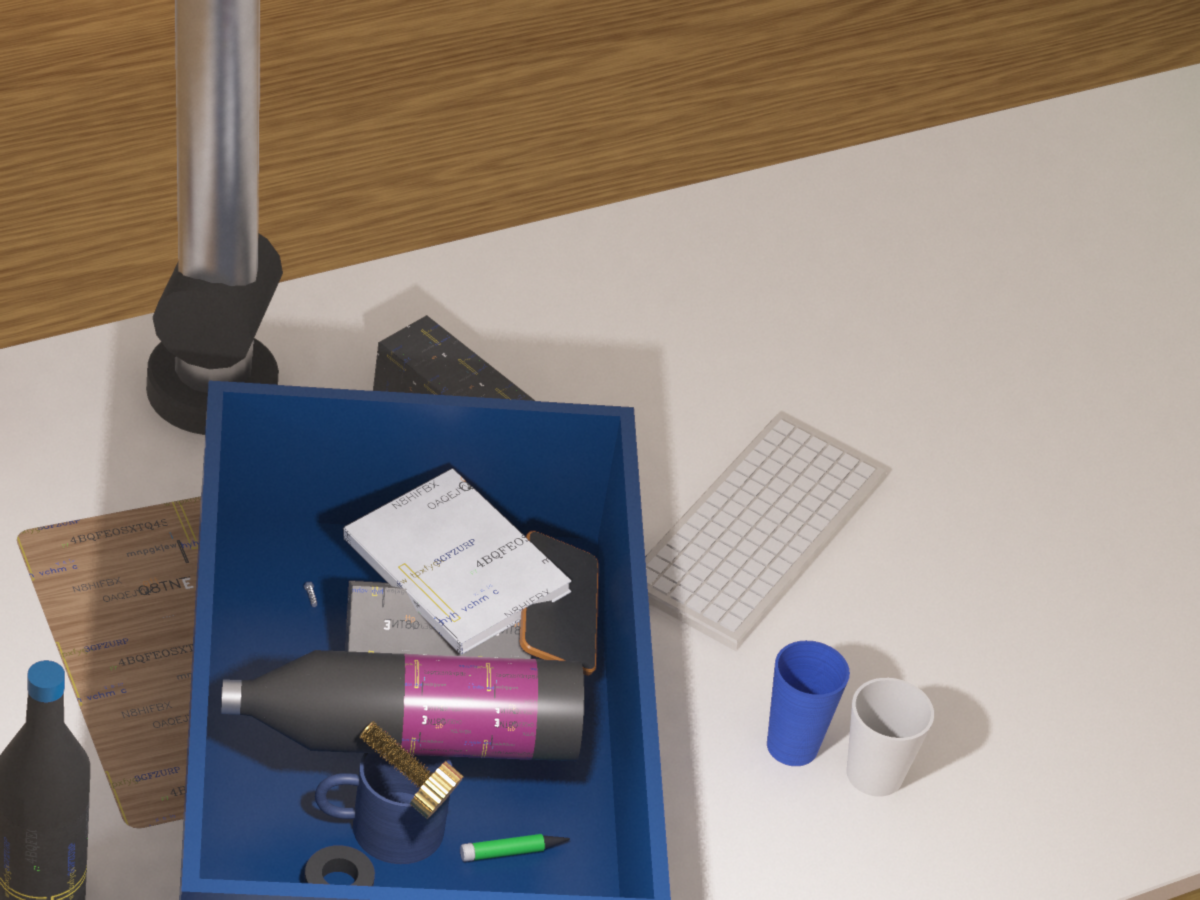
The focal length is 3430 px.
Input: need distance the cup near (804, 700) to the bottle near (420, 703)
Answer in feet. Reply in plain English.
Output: Around 1.2 ft.
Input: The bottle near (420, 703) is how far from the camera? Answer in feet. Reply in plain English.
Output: It's 9.7 ft away.
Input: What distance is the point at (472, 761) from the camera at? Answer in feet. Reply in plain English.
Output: The point at (472, 761) sits about 10.2 ft away.
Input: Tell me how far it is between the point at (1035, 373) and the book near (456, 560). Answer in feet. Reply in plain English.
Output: Looks like 2.5 ft.
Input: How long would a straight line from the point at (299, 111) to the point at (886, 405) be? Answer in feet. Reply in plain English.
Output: About 5.2 ft apart.
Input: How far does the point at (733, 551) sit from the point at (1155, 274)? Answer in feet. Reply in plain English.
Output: Around 2.3 ft, point to point.
